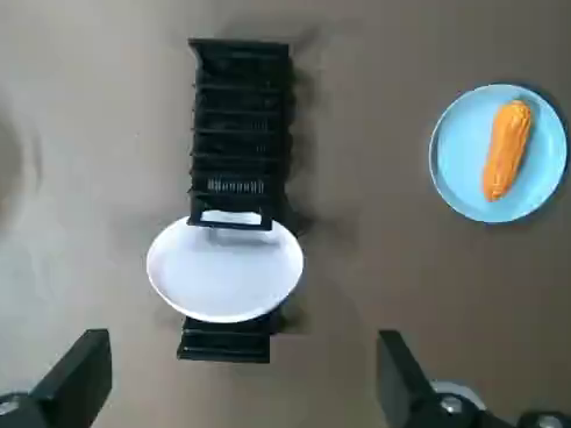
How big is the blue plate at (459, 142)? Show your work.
True size: about 18.6 cm
Opposite edges: (498, 85), (498, 222)
Size in the image = 222 - 85 = 137 px
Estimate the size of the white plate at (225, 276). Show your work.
True size: about 18.0 cm
Opposite edges: (146, 267), (301, 275)
Size in the image = sqrt((301 - 146)^2 + (275 - 267)^2) = 155 px
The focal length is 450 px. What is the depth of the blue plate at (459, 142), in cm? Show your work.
Distance = focal length * true size / size in the image = 450 * 18.6 / 137 = 61.1 cm
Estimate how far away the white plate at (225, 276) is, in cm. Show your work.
Distance = focal length * true size / size in the image = 450 * 18.0 / 155 = 52.3 cm
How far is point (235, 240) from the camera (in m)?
0.594
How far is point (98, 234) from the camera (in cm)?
63.3
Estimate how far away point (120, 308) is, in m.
0.645
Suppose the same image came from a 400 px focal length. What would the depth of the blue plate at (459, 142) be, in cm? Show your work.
Distance = focal length * true size / size in the image = 400 * 18.6 / 137 = 54.3 cm
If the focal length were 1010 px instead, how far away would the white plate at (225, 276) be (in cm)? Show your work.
Distance = focal length * true size / size in the image = 1010 * 18.0 / 155 = 117.3 cm
